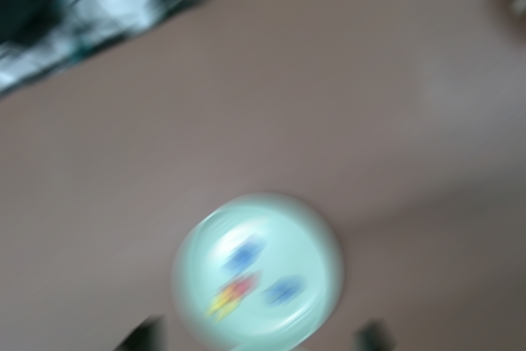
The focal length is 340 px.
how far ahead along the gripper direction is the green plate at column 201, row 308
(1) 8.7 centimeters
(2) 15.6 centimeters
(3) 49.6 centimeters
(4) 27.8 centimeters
4
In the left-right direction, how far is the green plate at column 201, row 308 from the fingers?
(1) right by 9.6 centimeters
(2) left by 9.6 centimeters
2
